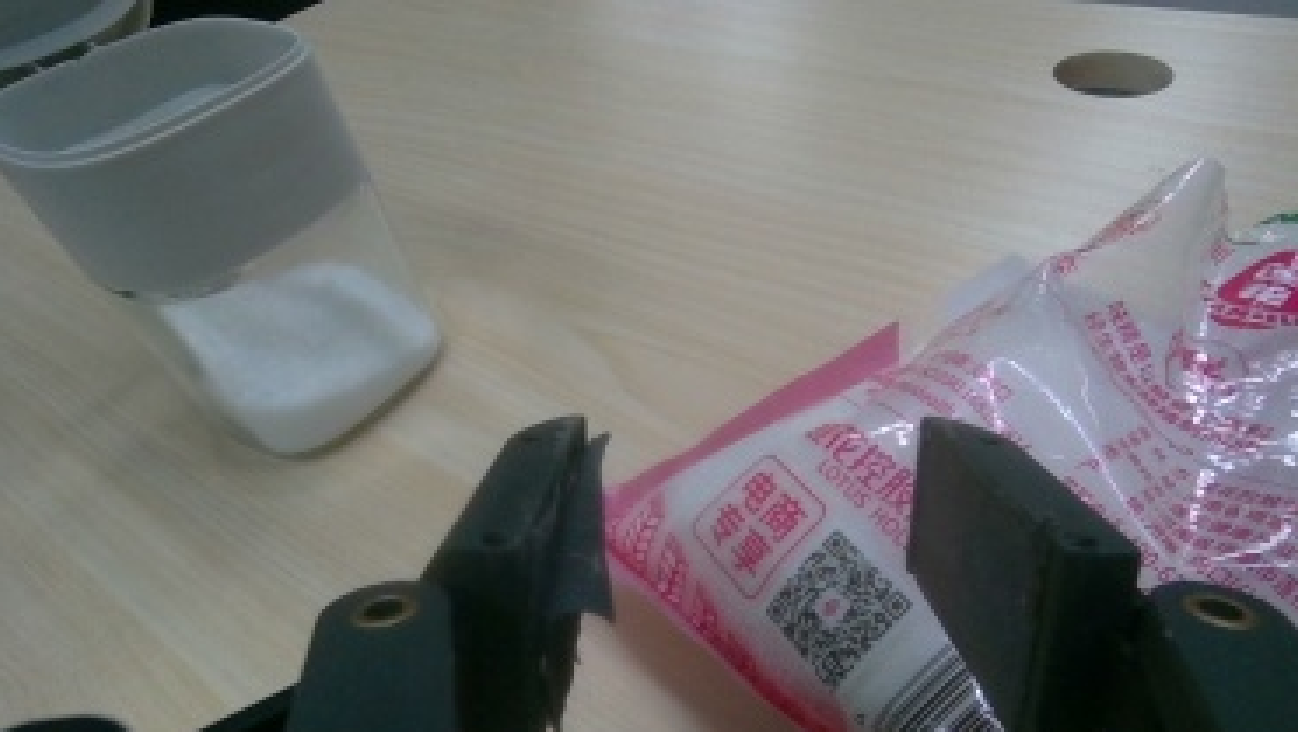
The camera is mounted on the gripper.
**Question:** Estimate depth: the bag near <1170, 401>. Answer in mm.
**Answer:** Looks like 145 mm.

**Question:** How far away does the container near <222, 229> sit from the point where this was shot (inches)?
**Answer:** About 7.3 in.

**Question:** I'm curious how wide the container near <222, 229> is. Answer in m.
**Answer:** 0.072 m or so.

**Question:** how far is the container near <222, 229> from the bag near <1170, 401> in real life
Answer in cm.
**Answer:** Just about 21.6 cm.

